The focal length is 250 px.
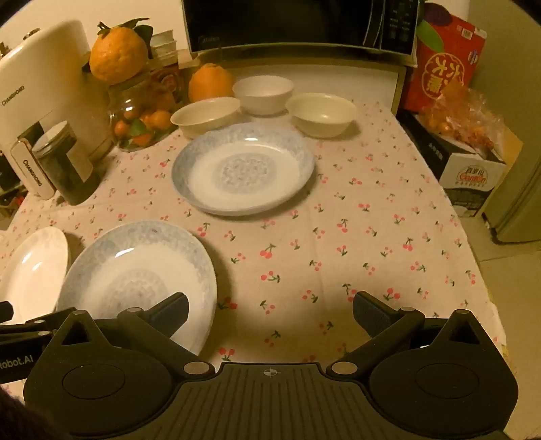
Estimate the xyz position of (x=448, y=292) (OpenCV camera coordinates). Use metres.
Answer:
(0.182, 0.061, 0.208)

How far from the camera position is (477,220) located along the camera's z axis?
0.654 meters

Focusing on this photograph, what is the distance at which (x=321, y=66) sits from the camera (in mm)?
447

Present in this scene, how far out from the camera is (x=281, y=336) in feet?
0.649

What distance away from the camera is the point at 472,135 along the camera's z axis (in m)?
0.468

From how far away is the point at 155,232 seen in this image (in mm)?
243

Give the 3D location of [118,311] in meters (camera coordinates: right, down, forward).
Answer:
(-0.149, 0.075, 0.204)

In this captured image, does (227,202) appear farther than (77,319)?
Yes

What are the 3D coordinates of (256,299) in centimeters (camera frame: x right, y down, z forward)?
(-1.4, 5.8, 22.0)

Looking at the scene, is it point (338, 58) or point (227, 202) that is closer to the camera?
point (227, 202)

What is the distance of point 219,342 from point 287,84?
0.429m

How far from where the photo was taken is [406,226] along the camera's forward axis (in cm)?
26.1

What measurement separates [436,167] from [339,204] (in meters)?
0.467

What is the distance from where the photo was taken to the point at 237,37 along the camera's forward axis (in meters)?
0.358

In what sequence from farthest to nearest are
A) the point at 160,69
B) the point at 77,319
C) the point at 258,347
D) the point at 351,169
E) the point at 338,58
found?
the point at 338,58 > the point at 160,69 > the point at 351,169 > the point at 258,347 > the point at 77,319

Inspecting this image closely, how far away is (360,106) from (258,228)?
36.2 centimetres

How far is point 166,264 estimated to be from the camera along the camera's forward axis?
9.21 inches

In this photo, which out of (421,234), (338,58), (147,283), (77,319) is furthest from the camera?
(338,58)

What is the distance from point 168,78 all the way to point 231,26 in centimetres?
15.9

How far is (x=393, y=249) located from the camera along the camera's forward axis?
0.803 feet

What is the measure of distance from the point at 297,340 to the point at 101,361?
16.9cm

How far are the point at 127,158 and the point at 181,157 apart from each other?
134mm

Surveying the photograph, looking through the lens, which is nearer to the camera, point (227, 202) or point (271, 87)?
point (227, 202)
